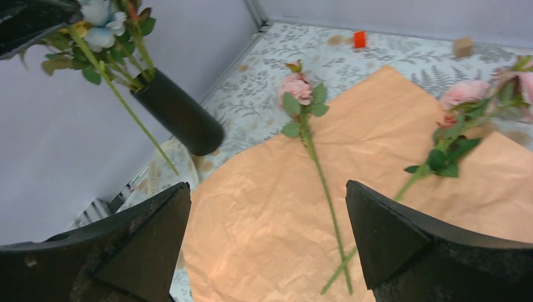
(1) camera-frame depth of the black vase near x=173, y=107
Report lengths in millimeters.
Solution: Somewhere near 529 mm.
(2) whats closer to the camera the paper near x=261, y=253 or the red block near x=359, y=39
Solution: The paper is closer to the camera.
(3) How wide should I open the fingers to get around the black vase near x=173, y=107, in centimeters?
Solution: About 8.0 cm across.
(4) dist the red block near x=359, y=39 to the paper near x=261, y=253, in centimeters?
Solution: Just about 49.9 cm.
